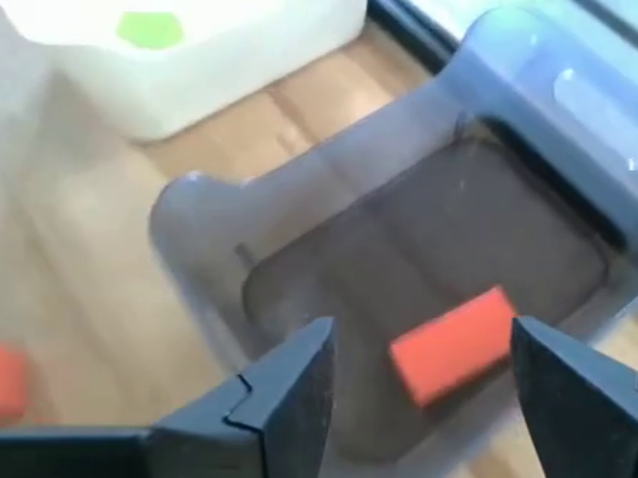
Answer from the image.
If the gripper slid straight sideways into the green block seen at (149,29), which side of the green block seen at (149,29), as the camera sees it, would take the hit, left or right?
right
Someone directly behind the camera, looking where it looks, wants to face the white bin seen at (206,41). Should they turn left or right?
left
